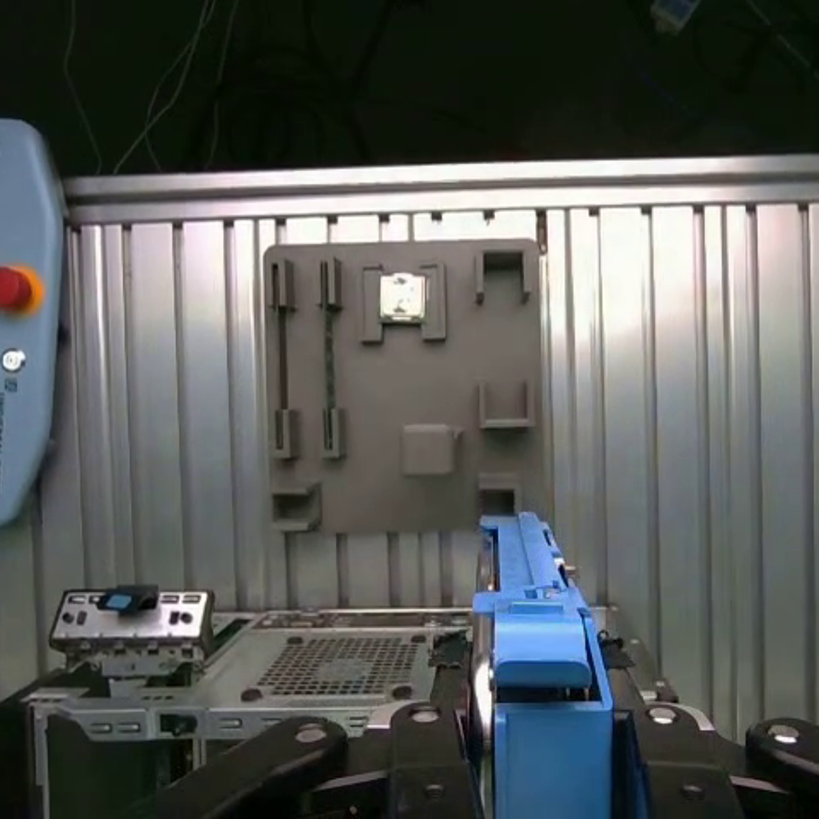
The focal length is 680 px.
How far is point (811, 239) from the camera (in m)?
0.51
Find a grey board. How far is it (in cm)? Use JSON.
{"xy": [405, 389], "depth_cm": 50.6}
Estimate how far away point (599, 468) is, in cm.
51.5
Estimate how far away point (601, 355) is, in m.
0.51
